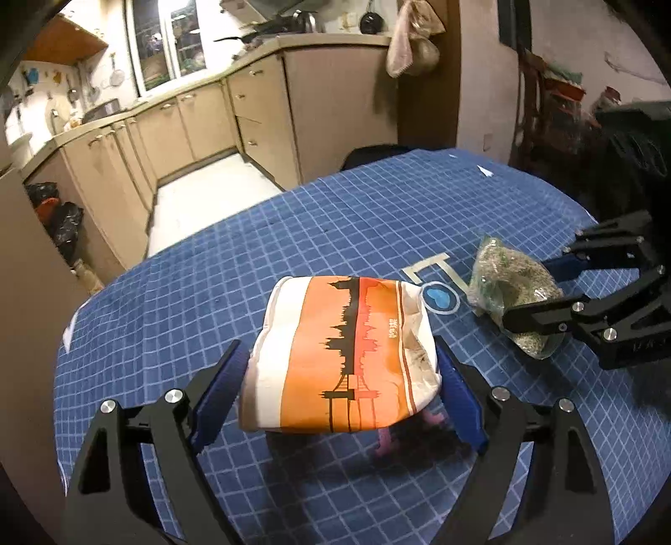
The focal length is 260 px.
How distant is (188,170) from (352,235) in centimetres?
232.9

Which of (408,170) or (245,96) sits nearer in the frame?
(408,170)

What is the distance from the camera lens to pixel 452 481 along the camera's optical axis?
85mm

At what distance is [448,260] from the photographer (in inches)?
7.36

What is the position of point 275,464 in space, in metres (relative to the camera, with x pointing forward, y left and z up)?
(0.099, 0.031, -0.092)

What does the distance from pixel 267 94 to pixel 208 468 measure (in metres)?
1.160

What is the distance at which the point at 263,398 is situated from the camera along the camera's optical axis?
0.093 meters

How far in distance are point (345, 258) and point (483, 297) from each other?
10.6 cm

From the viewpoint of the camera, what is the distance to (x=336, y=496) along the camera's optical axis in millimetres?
87

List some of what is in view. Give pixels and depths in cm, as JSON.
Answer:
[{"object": "blue checked worktop", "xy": [259, 260], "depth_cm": 20.2}]

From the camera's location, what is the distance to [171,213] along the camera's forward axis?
140.4 cm

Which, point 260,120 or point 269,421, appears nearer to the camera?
point 269,421

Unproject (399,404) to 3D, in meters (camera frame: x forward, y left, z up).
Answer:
(0.089, -0.024, -0.049)

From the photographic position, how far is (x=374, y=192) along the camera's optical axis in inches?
10.36

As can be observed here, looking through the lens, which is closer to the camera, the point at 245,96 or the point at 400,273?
the point at 400,273

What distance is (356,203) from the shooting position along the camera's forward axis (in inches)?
9.81

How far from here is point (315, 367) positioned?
0.103 meters

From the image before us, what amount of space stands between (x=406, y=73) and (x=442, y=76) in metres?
0.142
